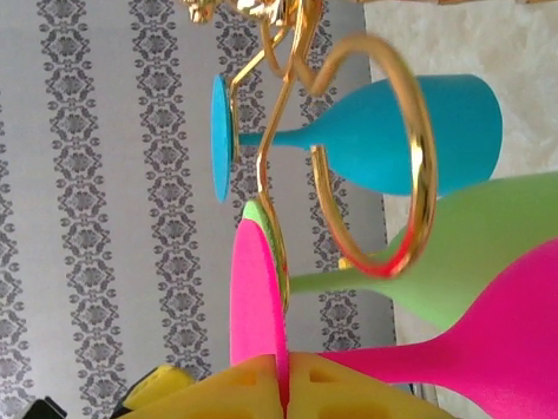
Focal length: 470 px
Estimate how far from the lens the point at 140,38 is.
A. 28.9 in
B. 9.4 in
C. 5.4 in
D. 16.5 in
A
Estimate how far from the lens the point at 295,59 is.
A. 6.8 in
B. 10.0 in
A
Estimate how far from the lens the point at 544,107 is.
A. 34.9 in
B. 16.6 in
B
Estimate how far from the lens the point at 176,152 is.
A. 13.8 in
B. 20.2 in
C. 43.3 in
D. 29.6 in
D
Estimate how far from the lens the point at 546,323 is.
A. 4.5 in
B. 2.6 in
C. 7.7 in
A
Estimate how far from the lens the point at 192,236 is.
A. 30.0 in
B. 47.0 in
A
